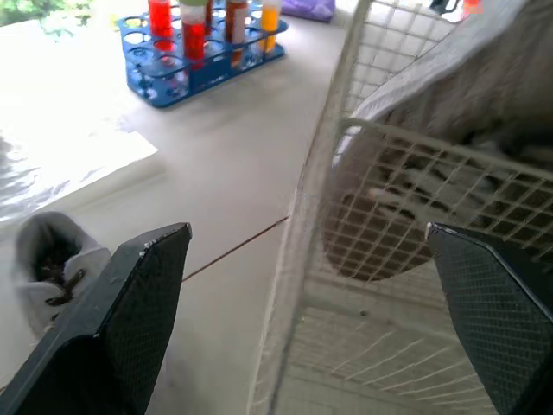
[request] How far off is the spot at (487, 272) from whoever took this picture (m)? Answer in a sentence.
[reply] From the lens, the spot at (487, 272) is about 0.073 meters away.
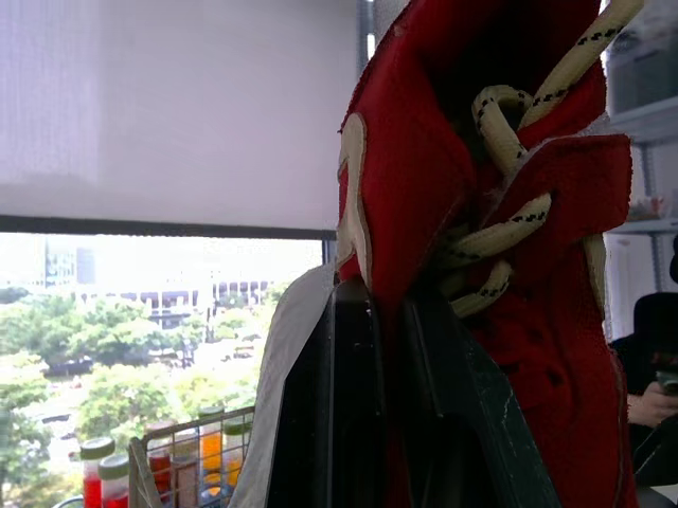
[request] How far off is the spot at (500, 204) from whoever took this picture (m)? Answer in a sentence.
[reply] From the lens, the spot at (500, 204) is about 0.081 meters away.
